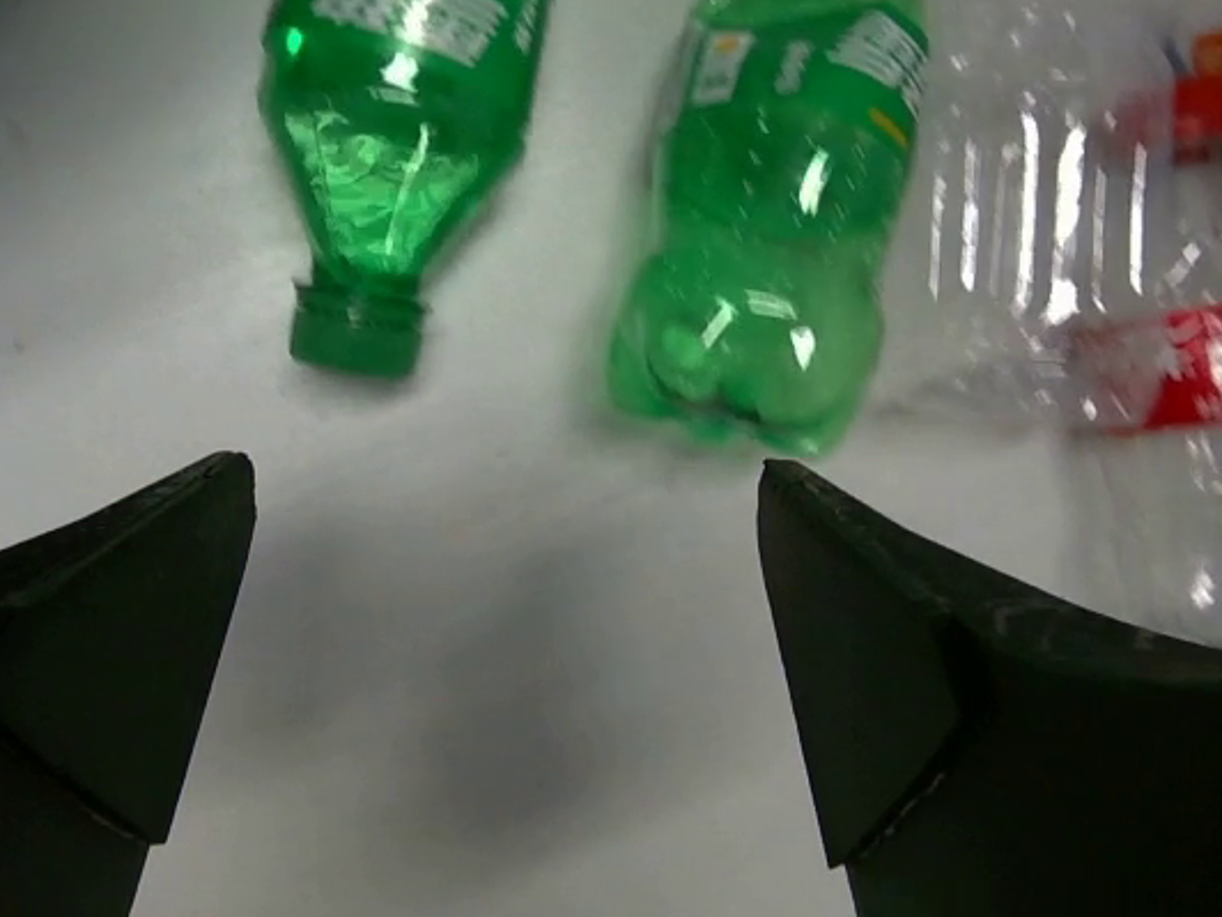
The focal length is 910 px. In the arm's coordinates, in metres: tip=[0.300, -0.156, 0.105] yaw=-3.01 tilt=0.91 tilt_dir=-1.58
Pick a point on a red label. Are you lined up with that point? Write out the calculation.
Red label: pixel (1202, 366)
Spot straight below the gripper: (451, 442)
Offset right in the picture ~ 0.188 m
Offset up in the picture ~ 0.020 m
Picture right, in the arm's axes = (cos(yaw), sin(yaw)) = (cos(-3.01), sin(-3.01)) = (-0.991, -0.131)
Picture up, in the arm's axes = (-sin(yaw), cos(yaw)) = (0.131, -0.991)
Move = offset right * picture right + offset up * picture up = 0.188 * (-0.991, -0.131) + 0.020 * (0.131, -0.991) = (-0.184, -0.044) m
Target = tip + move = (0.300, -0.156) + (-0.184, -0.044) = (0.116, -0.200) m
Length of the move = sqrt((-0.184)**2 + (-0.044)**2) = 0.189 m
Lined up (within 0.02 m)? 0.189 >= 0.02, so no
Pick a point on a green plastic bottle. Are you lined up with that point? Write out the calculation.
Green plastic bottle: pixel (405, 26)
Spot straight below the gripper: (451, 442)
Offset right in the picture ~ -0.015 m
Offset up in the picture ~ 0.085 m
Picture right, in the arm's axes = (cos(yaw), sin(yaw)) = (cos(-3.01), sin(-3.01)) = (-0.991, -0.131)
Picture up, in the arm's axes = (-sin(yaw), cos(yaw)) = (0.131, -0.991)
Move = offset right * picture right + offset up * picture up = -0.015 * (-0.991, -0.131) + 0.085 * (0.131, -0.991) = (0.026, -0.082) m
Target = tip + move = (0.300, -0.156) + (0.026, -0.082) = (0.326, -0.238) m
Length of the move = sqrt(0.026**2 + (-0.082)**2) = 0.086 m
Lined up (within 0.02 m)? 0.086 >= 0.02, so no
